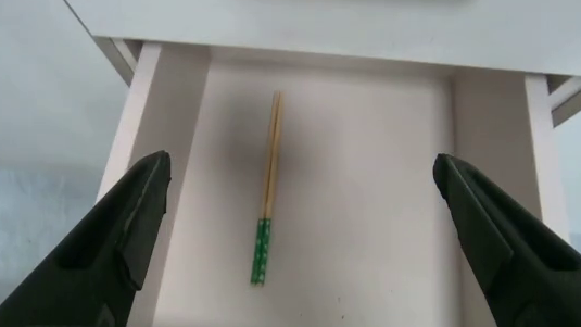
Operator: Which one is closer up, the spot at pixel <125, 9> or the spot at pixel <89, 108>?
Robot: spot at pixel <125, 9>
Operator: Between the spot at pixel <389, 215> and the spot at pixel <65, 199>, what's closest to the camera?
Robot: spot at pixel <389, 215>
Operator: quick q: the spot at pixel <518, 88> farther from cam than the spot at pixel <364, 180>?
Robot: no
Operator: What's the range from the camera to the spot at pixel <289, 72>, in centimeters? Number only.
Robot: 50.1
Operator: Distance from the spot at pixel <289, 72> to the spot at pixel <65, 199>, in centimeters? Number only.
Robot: 66.5
